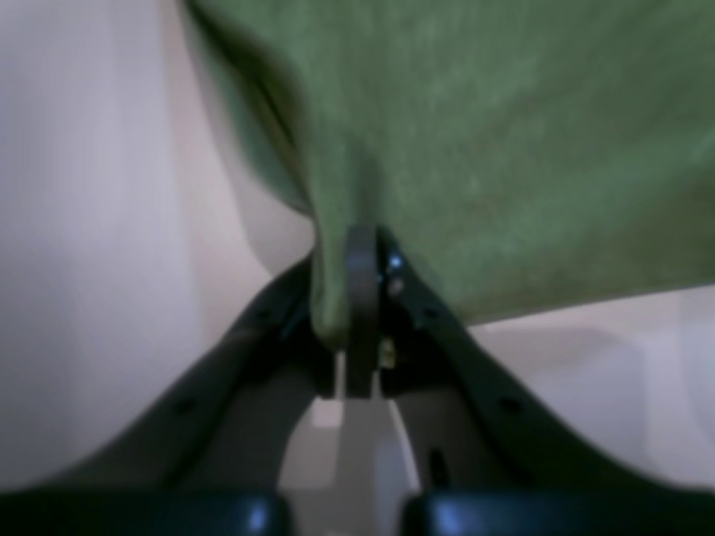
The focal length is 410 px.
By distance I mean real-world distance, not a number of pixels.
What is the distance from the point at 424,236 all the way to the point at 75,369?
0.12 meters

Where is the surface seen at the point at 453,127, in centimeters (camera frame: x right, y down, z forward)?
(3.0, -4.4, 12.8)

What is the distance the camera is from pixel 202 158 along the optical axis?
13.2 centimetres

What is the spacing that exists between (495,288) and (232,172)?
0.292 ft

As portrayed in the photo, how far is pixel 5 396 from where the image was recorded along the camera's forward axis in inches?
5.49

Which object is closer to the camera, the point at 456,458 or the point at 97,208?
the point at 456,458

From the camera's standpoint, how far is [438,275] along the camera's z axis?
121 mm

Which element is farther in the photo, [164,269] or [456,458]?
[164,269]

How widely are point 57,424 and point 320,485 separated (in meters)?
0.09

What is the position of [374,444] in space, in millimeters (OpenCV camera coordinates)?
(5, 54, 124)

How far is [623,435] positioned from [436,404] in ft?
0.25

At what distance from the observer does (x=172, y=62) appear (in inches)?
5.26

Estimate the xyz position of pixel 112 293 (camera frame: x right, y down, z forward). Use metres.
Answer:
(-0.082, 0.009, 0.134)

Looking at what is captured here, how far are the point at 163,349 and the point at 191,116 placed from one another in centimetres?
7.7

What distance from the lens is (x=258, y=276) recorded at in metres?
0.13

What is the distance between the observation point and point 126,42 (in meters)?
0.14

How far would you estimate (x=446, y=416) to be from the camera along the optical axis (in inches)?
2.78

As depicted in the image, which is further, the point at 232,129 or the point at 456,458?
the point at 232,129

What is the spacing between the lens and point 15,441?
13.9 centimetres

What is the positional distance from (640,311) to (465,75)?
0.09 m

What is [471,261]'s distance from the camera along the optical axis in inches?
4.75
